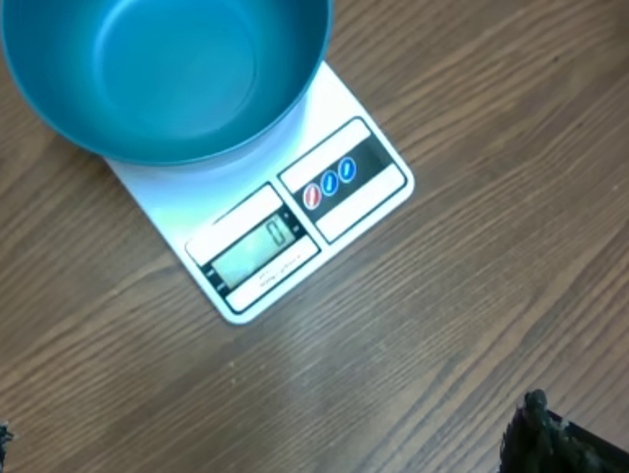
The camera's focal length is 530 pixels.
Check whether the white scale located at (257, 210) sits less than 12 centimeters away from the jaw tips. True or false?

False.

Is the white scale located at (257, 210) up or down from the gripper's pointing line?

Down.

